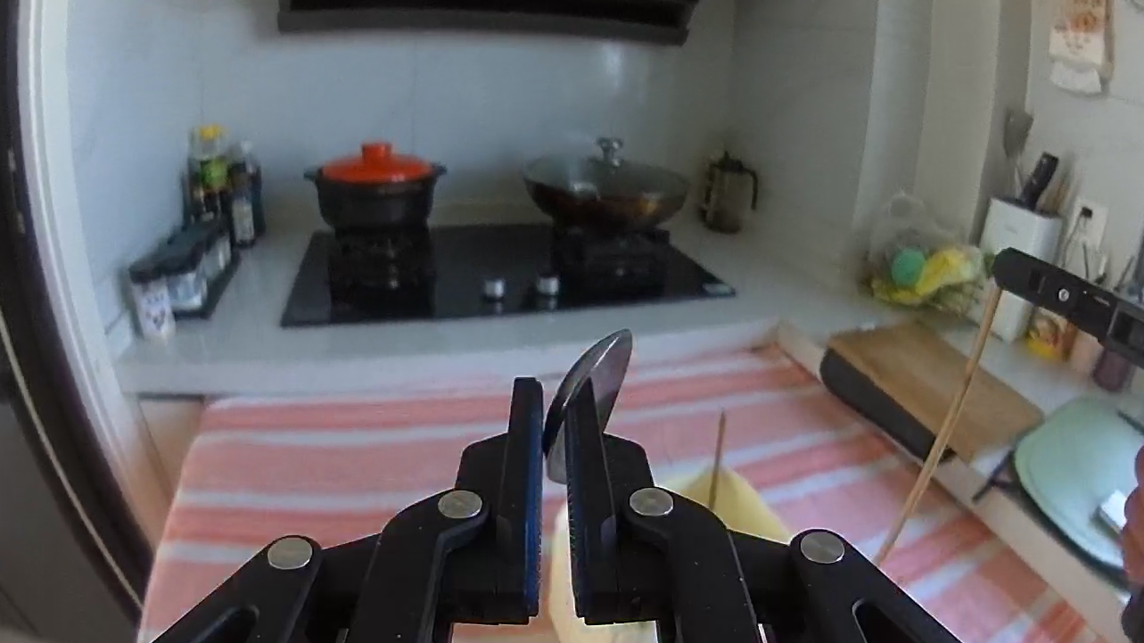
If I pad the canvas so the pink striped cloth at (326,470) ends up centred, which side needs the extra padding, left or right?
Left.
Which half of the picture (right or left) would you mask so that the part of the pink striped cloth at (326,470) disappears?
Left.
